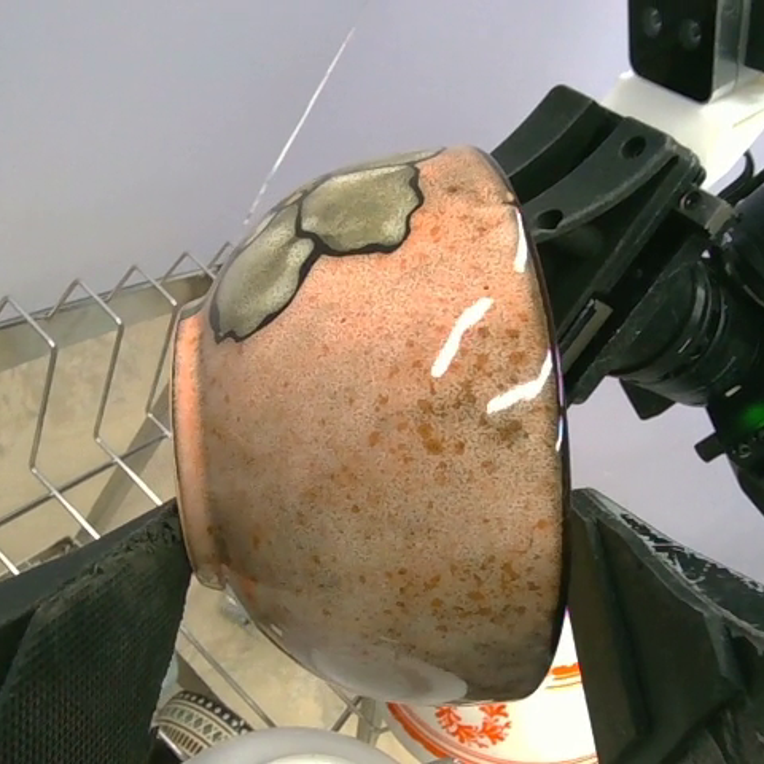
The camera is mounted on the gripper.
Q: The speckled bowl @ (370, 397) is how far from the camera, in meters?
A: About 0.108 meters from the camera.
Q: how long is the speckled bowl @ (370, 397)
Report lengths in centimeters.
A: It's about 10.3 centimeters long.
